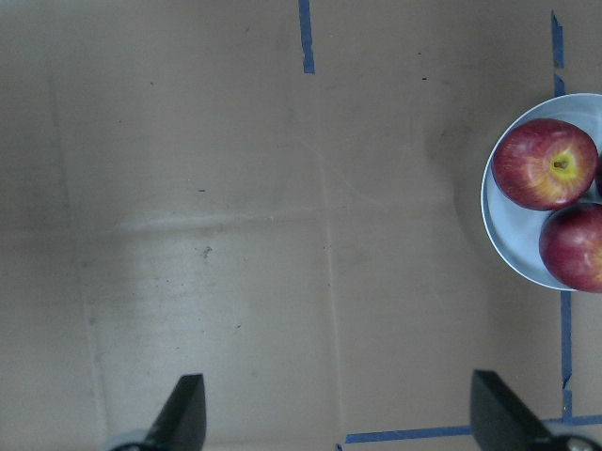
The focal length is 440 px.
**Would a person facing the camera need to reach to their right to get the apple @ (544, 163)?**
no

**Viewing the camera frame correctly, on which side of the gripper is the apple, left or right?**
right

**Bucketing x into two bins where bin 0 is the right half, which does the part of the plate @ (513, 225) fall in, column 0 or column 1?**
column 0

